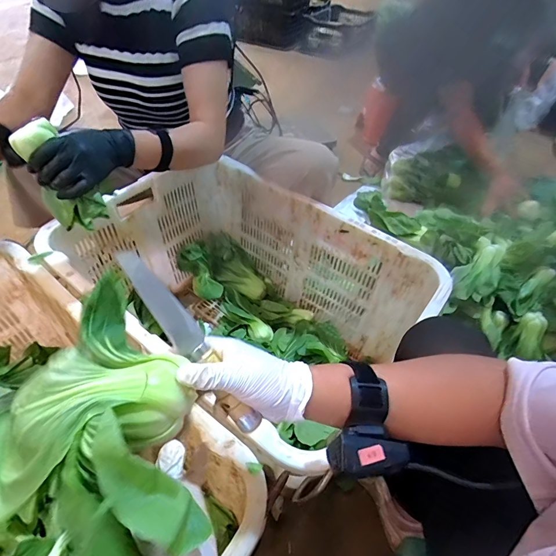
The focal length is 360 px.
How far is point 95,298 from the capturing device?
0.313 meters

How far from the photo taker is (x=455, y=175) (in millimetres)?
1235

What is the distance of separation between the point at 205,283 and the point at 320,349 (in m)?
0.347

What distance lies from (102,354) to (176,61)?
0.589 meters

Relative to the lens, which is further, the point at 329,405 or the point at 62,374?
the point at 329,405

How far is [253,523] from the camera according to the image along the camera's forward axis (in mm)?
379

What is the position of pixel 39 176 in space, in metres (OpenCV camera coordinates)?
(-0.332, -0.141, 0.495)

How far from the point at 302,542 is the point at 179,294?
65.8 cm

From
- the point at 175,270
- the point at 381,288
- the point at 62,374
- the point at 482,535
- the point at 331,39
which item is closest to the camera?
the point at 62,374

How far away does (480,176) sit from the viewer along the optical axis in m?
1.172

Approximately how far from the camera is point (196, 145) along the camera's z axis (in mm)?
664

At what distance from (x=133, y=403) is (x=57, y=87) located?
713 mm

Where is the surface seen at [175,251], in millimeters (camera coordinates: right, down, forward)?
(-278, -73, 968)

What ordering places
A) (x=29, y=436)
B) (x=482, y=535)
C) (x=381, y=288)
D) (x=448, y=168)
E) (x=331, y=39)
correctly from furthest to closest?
1. (x=331, y=39)
2. (x=448, y=168)
3. (x=381, y=288)
4. (x=482, y=535)
5. (x=29, y=436)

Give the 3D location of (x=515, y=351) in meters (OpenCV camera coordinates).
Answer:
(0.561, 0.174, 0.844)

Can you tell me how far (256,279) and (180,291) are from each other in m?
0.226

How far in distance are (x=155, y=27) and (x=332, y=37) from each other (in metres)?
2.242

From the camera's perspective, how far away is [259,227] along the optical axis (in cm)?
92.1

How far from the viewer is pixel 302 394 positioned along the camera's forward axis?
31.5 centimetres

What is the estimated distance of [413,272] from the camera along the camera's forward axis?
0.698m

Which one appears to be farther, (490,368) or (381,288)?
(381,288)

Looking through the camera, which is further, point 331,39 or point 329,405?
point 331,39

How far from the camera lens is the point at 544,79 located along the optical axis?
1.947 metres
